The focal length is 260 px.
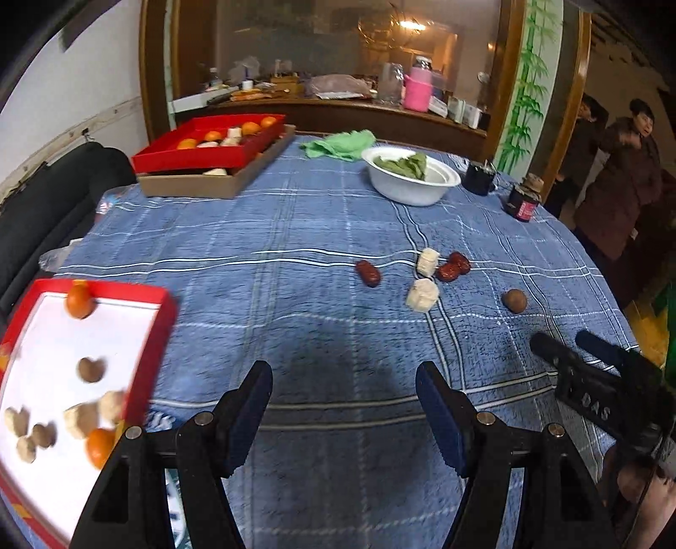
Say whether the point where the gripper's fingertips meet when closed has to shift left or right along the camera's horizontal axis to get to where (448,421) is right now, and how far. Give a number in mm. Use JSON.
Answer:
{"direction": "right", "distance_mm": 37}

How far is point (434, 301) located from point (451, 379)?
7.1 cm

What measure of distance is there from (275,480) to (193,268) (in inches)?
8.39

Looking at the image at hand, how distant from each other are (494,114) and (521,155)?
10.75 inches

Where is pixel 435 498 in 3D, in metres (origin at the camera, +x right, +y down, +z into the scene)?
(0.062, 0.129, 0.123)

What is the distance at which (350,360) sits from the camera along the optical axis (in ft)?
0.621

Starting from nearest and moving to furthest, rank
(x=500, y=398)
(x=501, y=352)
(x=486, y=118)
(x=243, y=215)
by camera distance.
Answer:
(x=500, y=398)
(x=501, y=352)
(x=243, y=215)
(x=486, y=118)

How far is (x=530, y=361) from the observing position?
19.4 centimetres

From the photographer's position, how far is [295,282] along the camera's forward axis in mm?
235

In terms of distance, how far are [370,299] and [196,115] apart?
1.038m

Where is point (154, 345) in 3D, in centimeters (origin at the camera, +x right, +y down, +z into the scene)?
(-14.3, 3.5, 16.1)

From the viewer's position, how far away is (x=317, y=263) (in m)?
0.253

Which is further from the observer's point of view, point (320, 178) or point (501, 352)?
point (320, 178)

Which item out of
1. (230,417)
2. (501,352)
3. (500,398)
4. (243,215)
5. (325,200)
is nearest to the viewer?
(230,417)

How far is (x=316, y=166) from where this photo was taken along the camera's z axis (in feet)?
1.391

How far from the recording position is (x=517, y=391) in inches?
6.89

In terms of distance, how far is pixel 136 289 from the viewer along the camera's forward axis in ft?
0.603

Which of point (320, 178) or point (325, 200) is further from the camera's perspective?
point (320, 178)

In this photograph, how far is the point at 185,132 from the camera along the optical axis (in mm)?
425

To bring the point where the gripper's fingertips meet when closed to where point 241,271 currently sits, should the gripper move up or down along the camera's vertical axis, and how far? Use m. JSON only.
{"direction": "up", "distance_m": 0.062}

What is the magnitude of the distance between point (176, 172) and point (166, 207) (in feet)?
0.236

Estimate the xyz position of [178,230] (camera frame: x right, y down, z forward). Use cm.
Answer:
(-20.9, -8.9, 28.2)

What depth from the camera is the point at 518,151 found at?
2.266 ft

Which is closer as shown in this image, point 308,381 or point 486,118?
point 308,381

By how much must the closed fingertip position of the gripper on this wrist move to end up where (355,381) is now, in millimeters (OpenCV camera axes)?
(11, 24, 48)

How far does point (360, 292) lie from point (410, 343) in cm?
6.4

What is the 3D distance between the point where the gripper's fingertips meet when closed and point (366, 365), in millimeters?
62
